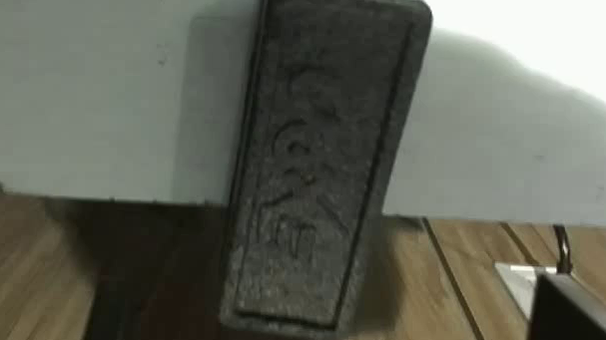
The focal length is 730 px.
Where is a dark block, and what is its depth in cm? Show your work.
Position in the image: (344, 26)
Edges: (240, 142), (391, 171)
Apparent size = sqrt((391 - 240)^2 + (171 - 142)^2) = 154 px
Actual size: about 5.3 cm
Depth = focal length * actual size / apparent size = 730 * 5.3 / 154 = 25.1 cm
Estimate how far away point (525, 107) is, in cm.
25.3
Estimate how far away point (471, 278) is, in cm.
86.4
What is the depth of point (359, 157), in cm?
25.2
